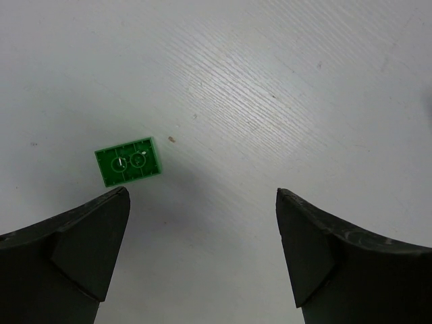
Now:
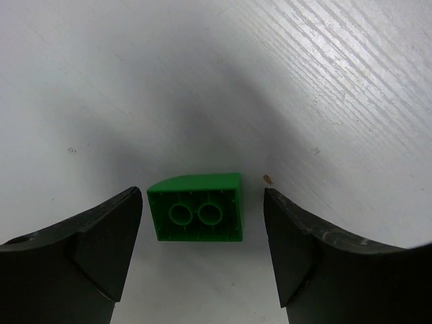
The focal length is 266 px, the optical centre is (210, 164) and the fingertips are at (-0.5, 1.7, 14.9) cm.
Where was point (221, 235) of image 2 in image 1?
[147, 172]
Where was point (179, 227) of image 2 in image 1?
[119, 174]
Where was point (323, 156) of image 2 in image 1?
[199, 118]
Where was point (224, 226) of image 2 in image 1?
[147, 165]
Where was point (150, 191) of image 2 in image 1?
[96, 152]
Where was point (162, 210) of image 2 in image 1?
[106, 164]
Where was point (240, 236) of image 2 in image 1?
[159, 170]
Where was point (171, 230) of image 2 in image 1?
[114, 177]
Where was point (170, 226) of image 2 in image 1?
[113, 174]
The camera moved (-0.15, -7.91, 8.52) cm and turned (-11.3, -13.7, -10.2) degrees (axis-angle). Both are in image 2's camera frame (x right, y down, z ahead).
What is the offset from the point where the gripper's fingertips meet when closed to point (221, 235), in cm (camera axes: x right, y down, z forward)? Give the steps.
Same point in image 1: (147, 172)
Lens distortion: small
Corrected for the turn = (147, 172) rotated by (11.3, 13.7, 10.2) degrees = (215, 114)
Parallax in y = 114 - 235 = -121 px
Pixels from centre = 114 - 164 = -50 px
Depth = (focal length · move down - pixels from centre · move ahead) / parallax = (266 · (-7.91) - (-50) · 8.52) / (-121) = (-2104.06 - (-426)) / (-121) = -1678.06 / (-121) = 13.9 cm
Right of the camera = (x - centre x) · depth / focal length = (221 - 210) · 13.9 / 266 = 0.6 cm
Down from the camera = (y - centre y) · depth / focal length = (235 - 164) · 13.9 / 266 = 3.7 cm
Offset = (right, down, depth) - fingertips = (0.6, 3.7, 13.9) - (-0.5, 1.7, 14.9) = (1.1, 2.0, -1.0) cm
Between the fingers? yes
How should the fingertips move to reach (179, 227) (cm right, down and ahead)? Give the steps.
Same point in image 1: (119, 174)
Lens distortion: small
Corrected for the turn = (119, 174) rotated by (11.3, 13.7, 10.2) degrees = (189, 112)
Parallax in y = 112 - 227 = -115 px
Pixels from centre = 112 - 164 = -52 px
Depth = (focal length · move down - pixels from centre · move ahead) / parallax = (266 · (-7.91) - (-52) · 8.52) / (-115) = (-2104.06 - (-443.04)) / (-115) = -1661.02 / (-115) = 14.4 cm
Right of the camera = (x - centre x) · depth / focal length = (179 - 210) · 14.4 / 266 = -1.7 cm
Down from the camera = (y - centre y) · depth / focal length = (227 - 164) · 14.4 / 266 = 3.4 cm
Offset = (right, down, depth) - fingertips = (-1.7, 3.4, 14.4) - (-0.5, 1.7, 14.9) = (-1.2, 1.7, -0.5) cm
Between the fingers? yes
